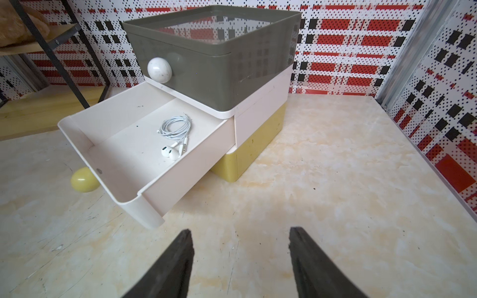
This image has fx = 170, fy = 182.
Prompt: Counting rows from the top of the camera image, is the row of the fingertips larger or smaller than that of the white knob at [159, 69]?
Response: Larger

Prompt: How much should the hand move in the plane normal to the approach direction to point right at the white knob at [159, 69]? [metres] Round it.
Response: 0.10 meters left, 0.07 meters up

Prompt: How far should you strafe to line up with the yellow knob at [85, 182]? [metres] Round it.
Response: 0.18 meters left

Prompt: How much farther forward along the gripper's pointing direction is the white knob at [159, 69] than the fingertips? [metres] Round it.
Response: About 0.17 meters

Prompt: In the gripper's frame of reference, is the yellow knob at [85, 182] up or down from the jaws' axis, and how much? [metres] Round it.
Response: 0.04 meters down

